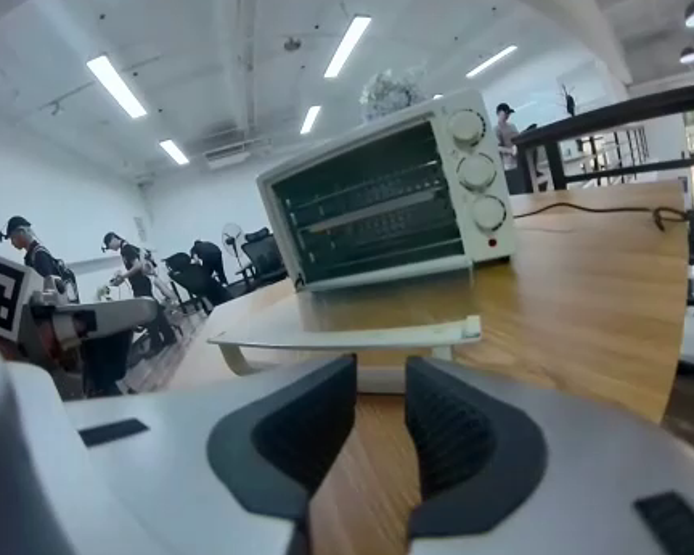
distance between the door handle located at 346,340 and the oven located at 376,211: 25.4 cm
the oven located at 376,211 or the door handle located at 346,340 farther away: the oven
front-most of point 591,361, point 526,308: point 591,361
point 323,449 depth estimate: 8.9 cm
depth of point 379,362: 23.9 cm
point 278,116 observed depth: 473.2 cm
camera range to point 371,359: 24.9 cm
